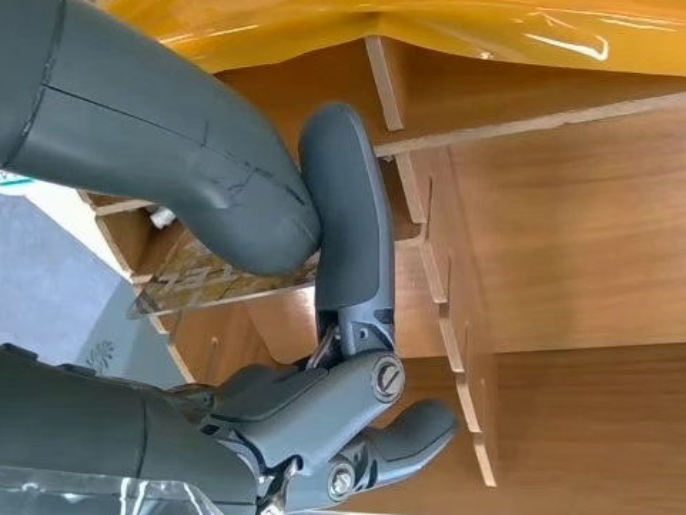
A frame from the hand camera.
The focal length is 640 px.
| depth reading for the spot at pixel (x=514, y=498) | 19 cm. |
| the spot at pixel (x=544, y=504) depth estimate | 19 cm. |
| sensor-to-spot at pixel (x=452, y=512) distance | 20 cm. |
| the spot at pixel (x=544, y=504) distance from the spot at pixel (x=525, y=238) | 8 cm. |
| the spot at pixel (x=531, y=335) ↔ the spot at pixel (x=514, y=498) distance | 5 cm. |
